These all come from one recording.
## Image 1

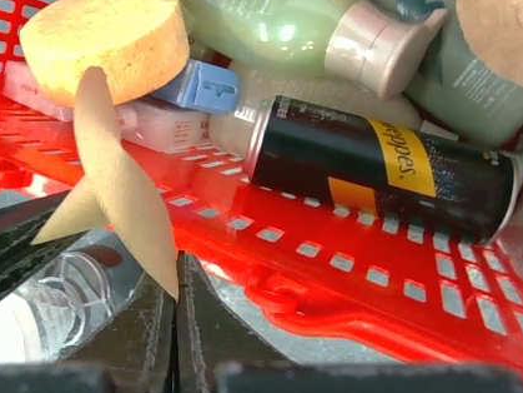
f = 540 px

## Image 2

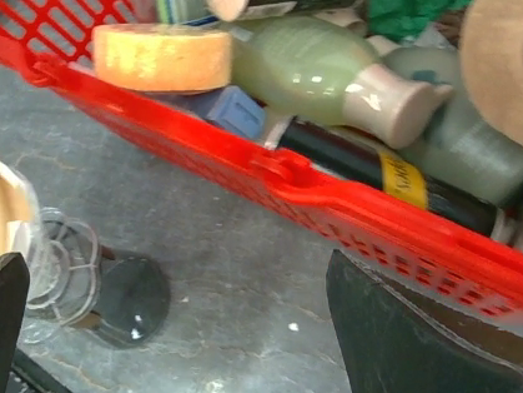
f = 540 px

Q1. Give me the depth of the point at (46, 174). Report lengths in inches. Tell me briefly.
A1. The camera is 22.2 inches from the point at (46, 174).

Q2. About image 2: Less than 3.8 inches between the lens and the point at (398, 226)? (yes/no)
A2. no

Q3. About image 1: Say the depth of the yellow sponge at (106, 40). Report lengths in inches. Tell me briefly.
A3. Close to 12.0 inches.

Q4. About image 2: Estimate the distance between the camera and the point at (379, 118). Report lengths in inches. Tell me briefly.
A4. That's 14.8 inches.

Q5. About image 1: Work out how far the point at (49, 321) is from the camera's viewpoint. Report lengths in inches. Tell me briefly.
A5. It's 11.5 inches away.

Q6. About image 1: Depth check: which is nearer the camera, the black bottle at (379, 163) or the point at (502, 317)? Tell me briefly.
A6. Closer: the point at (502, 317)

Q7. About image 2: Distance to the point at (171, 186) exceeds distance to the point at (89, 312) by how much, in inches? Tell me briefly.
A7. The gap is 5.4 inches.

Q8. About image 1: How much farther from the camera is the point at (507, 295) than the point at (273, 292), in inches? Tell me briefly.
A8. Estimated 2.4 inches.

